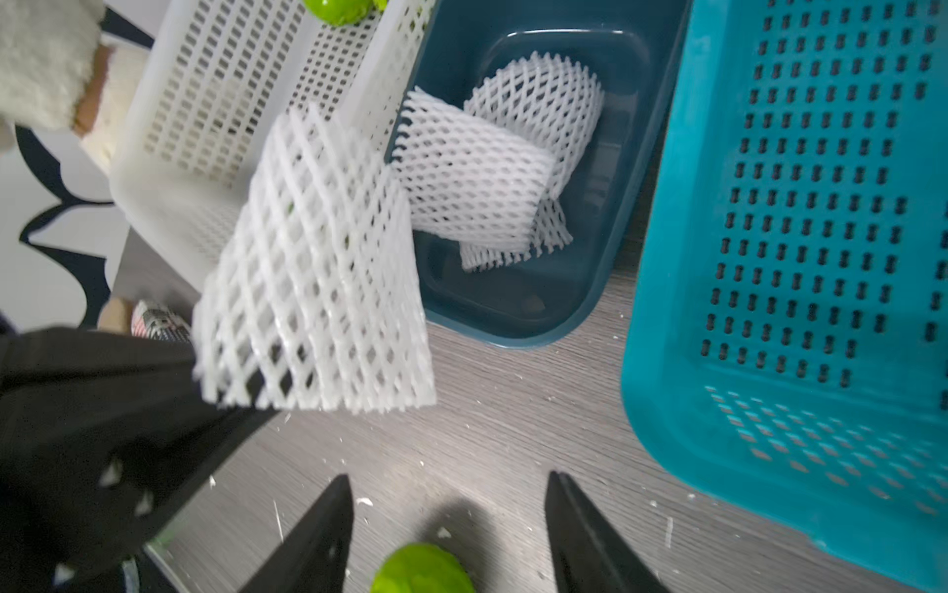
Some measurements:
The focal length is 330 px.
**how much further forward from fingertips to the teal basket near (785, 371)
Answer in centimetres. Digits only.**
8.8

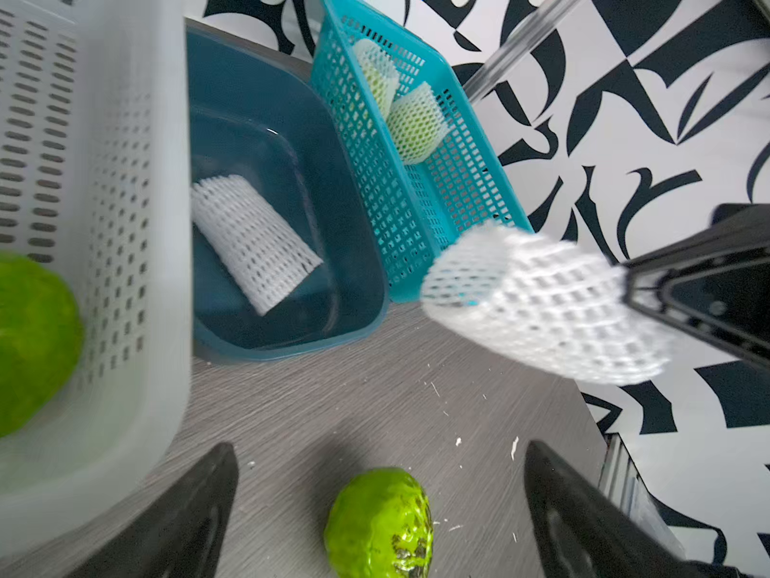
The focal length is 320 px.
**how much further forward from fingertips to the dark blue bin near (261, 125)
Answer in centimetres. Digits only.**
29.6

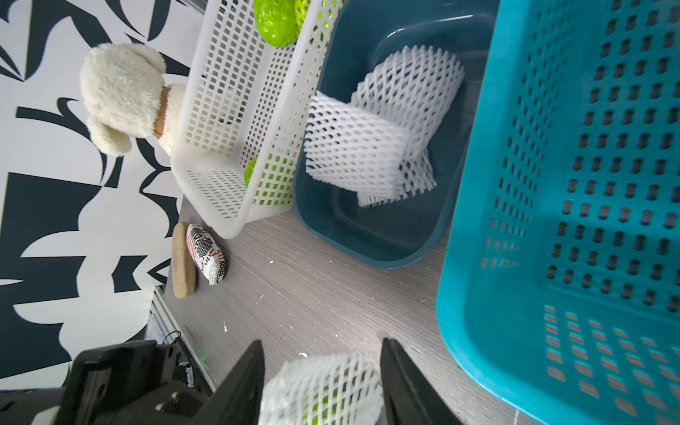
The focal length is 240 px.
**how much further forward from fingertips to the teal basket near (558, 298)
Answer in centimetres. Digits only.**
6.3

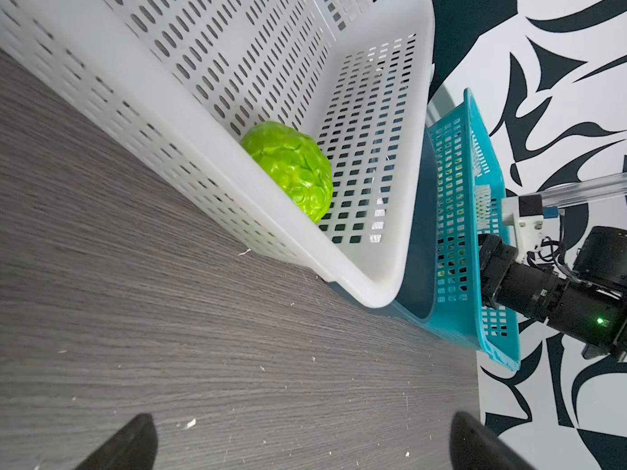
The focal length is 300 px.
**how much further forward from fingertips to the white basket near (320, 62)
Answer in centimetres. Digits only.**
32.4

